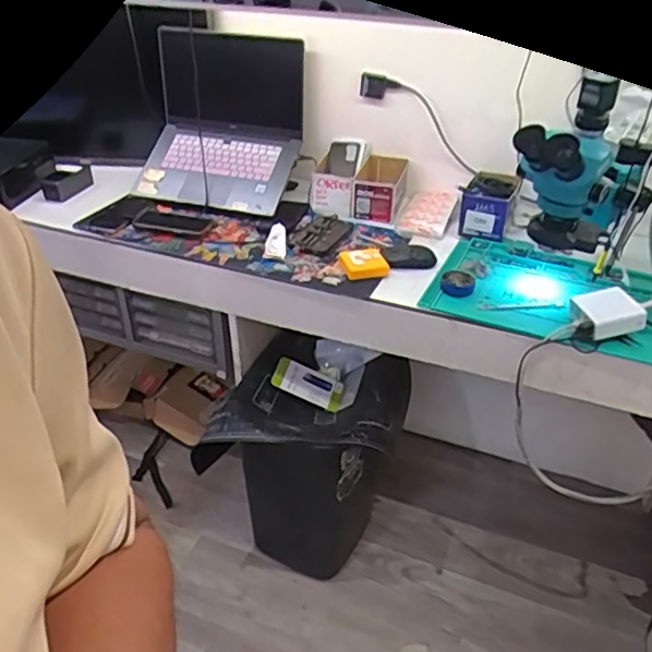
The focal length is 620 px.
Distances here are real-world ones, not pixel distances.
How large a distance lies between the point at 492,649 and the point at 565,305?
816 millimetres

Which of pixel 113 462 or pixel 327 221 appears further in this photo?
pixel 327 221

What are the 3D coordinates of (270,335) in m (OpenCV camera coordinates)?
(-0.117, 0.020, 1.329)

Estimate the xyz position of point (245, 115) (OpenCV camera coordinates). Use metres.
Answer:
(-0.164, -0.432, 1.275)

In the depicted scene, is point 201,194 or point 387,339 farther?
point 201,194

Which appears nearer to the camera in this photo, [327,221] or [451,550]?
[327,221]

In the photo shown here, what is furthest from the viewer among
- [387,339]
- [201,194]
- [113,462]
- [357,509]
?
[357,509]

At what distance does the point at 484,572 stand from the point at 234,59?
4.227 ft

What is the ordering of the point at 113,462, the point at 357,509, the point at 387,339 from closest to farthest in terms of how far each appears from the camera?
the point at 113,462 < the point at 387,339 < the point at 357,509

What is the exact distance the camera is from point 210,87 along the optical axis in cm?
128.6

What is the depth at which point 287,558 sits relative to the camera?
1.50 meters

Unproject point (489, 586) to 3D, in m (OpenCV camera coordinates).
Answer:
(0.384, 0.613, 1.468)

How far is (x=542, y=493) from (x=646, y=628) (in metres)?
0.37

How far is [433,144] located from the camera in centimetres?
117.8

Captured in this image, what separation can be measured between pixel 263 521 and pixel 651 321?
990 mm

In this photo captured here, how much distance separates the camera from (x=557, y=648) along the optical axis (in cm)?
132.8

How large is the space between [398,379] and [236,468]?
586 millimetres

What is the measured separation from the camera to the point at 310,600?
4.712 feet

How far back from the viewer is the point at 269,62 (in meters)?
1.22

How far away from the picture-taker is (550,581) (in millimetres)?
1475

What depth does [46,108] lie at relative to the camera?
141.1 cm

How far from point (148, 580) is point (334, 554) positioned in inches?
46.81

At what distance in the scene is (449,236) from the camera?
46.25 inches
